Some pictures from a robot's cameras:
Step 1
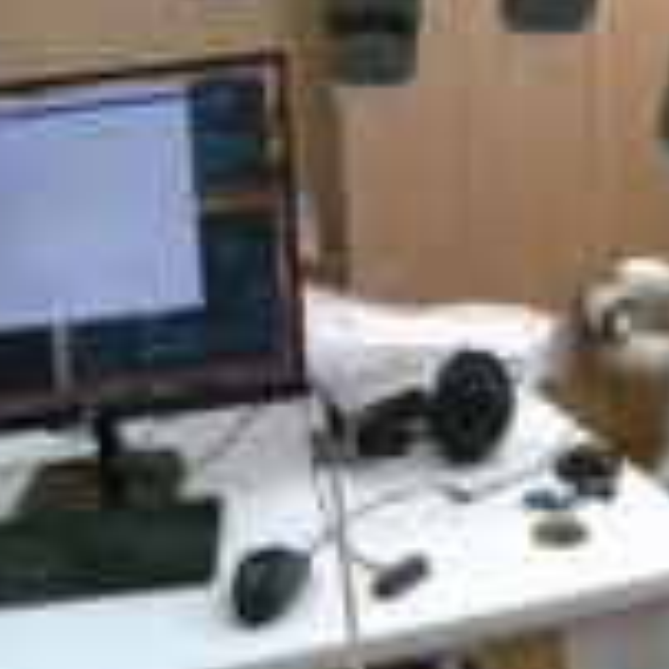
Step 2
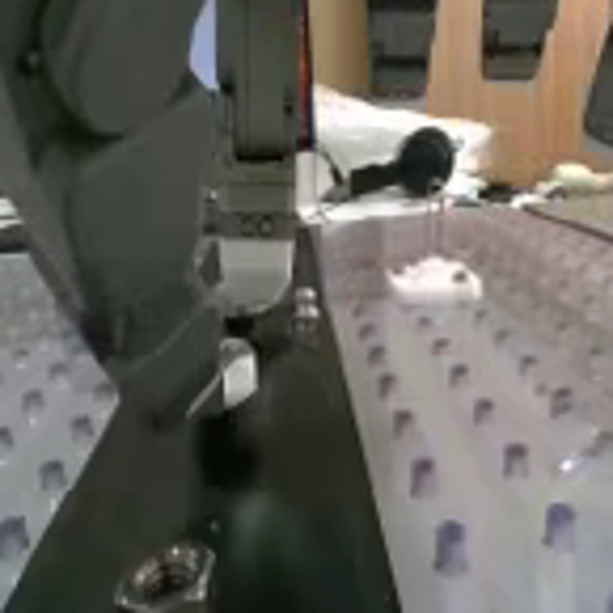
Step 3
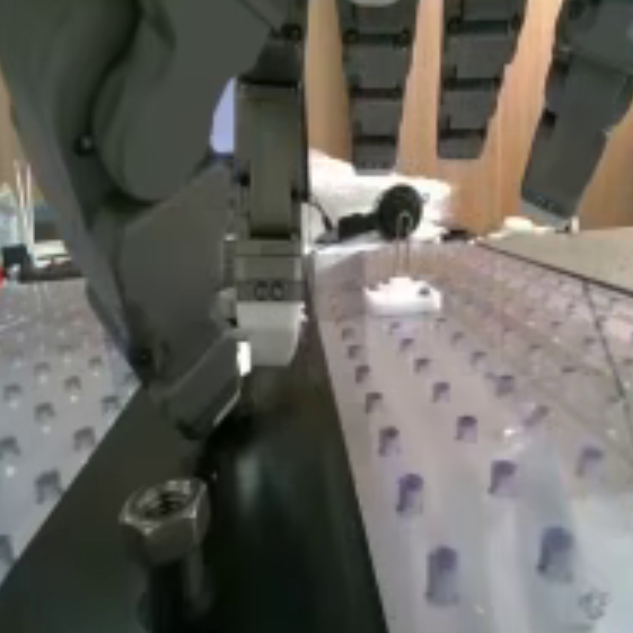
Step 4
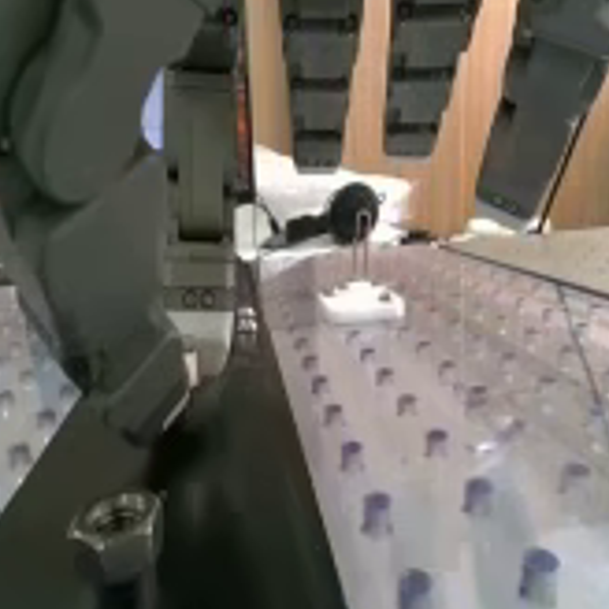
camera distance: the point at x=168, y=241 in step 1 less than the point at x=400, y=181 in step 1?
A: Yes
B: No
A
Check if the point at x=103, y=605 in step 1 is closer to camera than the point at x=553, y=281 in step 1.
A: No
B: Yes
B
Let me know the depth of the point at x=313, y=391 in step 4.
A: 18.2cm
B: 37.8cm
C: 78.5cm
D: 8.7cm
A
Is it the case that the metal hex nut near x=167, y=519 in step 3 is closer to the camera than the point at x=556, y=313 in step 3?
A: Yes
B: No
A
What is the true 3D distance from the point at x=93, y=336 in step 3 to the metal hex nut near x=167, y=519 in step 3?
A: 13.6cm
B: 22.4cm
B
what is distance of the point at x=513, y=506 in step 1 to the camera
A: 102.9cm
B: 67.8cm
A
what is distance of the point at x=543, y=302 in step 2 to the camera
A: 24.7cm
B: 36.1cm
A
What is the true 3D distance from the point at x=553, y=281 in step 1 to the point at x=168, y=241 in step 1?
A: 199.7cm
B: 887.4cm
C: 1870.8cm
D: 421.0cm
A
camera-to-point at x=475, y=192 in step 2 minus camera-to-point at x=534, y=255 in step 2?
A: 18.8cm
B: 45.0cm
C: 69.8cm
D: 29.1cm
C
